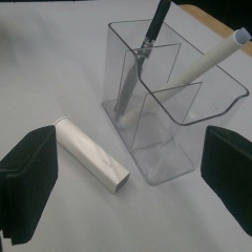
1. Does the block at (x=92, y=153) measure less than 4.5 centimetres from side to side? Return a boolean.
True
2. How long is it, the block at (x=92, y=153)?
8.8 centimetres
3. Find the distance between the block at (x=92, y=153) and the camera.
21.2 centimetres
